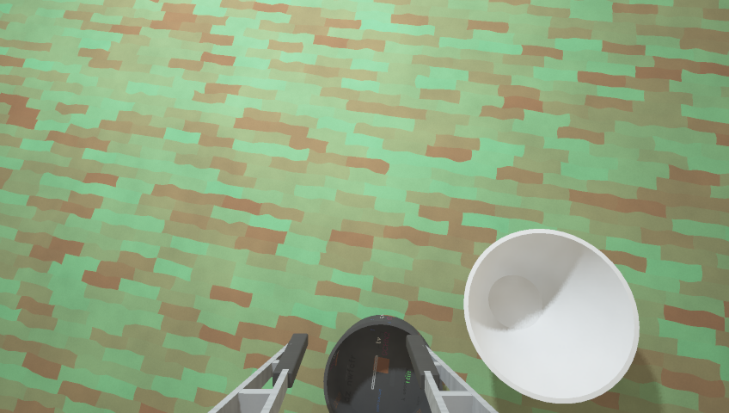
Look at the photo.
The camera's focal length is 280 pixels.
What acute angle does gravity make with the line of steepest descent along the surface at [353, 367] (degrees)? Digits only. 90
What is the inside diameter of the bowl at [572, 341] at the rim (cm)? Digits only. 9.2
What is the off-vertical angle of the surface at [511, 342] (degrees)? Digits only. 31
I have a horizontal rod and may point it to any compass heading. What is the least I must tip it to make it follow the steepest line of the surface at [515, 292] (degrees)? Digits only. 0
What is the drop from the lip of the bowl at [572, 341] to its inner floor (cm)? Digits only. 4.6
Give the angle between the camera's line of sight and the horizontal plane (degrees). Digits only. 77
